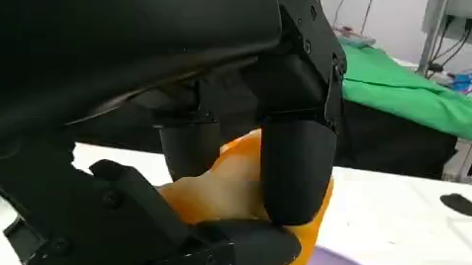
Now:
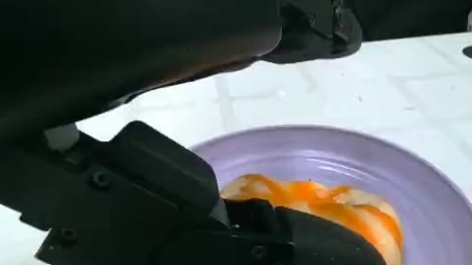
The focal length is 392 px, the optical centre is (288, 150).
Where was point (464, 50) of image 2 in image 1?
[441, 198]
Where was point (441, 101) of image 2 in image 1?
[420, 242]
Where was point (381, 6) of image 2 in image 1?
[372, 139]
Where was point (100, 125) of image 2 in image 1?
hidden
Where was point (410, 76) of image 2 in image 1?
[393, 212]
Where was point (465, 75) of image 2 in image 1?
[441, 222]
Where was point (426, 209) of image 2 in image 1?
out of view
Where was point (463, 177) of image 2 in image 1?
out of view
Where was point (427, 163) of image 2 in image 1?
out of view
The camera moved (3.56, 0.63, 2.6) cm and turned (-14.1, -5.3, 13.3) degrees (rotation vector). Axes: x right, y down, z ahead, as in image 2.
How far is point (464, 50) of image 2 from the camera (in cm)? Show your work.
In image 1: (441, 198)
Lens distortion: small
Corrected for the turn = (441, 198) rotated by (14.1, 5.3, -13.3) degrees = (482, 59)
Shift in x = 482 − 464 = 18 px
Pixels from centre = 482 − 288 = 194 px
Depth = (focal length × move right − pixels from centre × move ahead) / shift = (392 × 3.56 − 194 × 2.6) / 18 = (1395.52 − 504.4) / 18 = 891.12 / 18 = 49.5 cm
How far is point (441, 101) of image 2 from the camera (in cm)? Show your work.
In image 1: (420, 242)
Lens distortion: small
Corrected for the turn = (420, 242) rotated by (14.1, 5.3, -13.3) degrees = (466, 109)
Shift in x = 466 − 441 = 25 px
Pixels from centre = 466 − 288 = 178 px
Depth = (focal length × move right − pixels from centre × move ahead) / shift = (392 × 3.56 − 178 × 2.6) / 25 = (1395.52 − 462.8) / 25 = 932.72 / 25 = 37.3 cm
